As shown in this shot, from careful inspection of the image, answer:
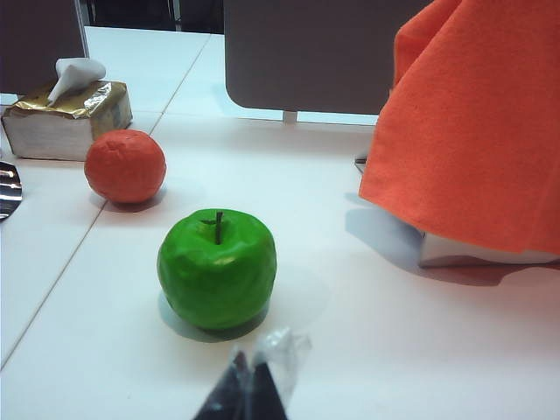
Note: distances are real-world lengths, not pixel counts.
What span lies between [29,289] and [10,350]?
0.06 metres

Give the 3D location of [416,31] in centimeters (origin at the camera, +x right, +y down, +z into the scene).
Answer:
(9.7, -13.5, 30.0)

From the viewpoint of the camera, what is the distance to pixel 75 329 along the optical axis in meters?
0.27

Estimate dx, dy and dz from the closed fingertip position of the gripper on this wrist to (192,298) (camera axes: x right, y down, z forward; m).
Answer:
(-0.048, 0.016, 0.148)

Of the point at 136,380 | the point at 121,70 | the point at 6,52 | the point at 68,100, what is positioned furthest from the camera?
the point at 121,70

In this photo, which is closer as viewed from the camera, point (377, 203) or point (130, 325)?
point (130, 325)

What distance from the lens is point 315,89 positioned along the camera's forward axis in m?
0.61

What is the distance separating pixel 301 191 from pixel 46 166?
0.29 metres

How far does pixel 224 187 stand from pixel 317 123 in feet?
0.85

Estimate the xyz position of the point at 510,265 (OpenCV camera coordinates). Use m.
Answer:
(0.203, 0.050, 0.364)

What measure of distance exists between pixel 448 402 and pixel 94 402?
0.688 ft

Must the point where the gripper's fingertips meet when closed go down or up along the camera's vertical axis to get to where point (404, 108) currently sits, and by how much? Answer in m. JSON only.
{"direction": "up", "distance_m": 0.117}

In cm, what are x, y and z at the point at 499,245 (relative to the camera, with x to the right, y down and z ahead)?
(16.2, 2.6, 30.5)

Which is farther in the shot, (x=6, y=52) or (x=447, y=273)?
(x=6, y=52)

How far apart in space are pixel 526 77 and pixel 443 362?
201mm

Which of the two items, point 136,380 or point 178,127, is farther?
point 178,127

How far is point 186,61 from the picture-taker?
918 mm

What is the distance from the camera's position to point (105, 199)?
41.0cm

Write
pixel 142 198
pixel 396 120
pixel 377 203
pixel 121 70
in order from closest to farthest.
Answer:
pixel 396 120 < pixel 377 203 < pixel 142 198 < pixel 121 70

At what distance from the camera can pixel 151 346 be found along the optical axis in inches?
10.40

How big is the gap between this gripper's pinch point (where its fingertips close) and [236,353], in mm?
180

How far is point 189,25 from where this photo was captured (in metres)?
3.39

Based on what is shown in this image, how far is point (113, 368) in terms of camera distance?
248 mm

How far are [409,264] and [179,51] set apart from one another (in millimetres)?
874

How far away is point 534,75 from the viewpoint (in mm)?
270

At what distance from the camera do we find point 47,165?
0.46 meters

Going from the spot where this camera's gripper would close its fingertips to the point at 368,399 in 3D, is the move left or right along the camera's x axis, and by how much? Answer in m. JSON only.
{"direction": "right", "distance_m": 0.059}
